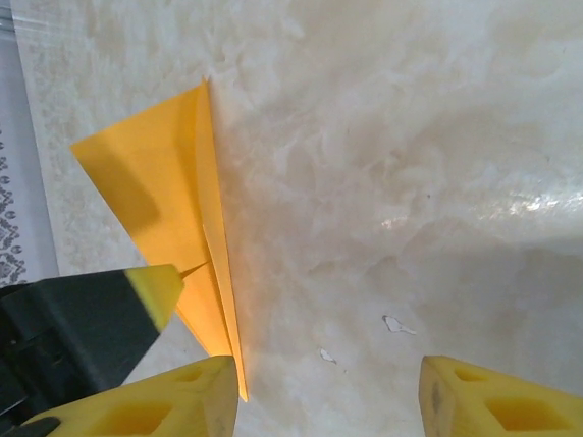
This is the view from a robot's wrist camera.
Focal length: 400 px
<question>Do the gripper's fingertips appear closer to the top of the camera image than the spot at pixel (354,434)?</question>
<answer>Yes.</answer>
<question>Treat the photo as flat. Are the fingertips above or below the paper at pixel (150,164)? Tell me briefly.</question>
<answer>In the photo, the fingertips are below the paper at pixel (150,164).</answer>
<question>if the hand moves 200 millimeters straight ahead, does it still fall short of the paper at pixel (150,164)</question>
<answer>no</answer>
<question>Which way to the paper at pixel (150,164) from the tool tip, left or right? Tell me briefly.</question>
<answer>In this image, the paper at pixel (150,164) sits on the gripper's left.</answer>
